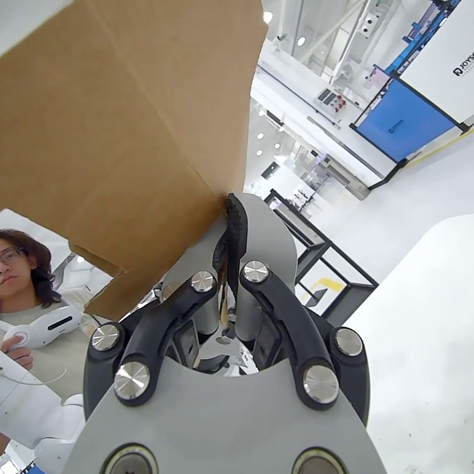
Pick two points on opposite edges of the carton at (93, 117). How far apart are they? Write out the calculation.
Actual size ≈ 8.3 cm
Edge pixels: (26, 36), (195, 240)
Size in the image = √((195 − 26)² + (240 − 36)²) = 265 px
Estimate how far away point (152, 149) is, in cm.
8.0
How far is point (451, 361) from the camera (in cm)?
28.3
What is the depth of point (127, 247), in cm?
8.8
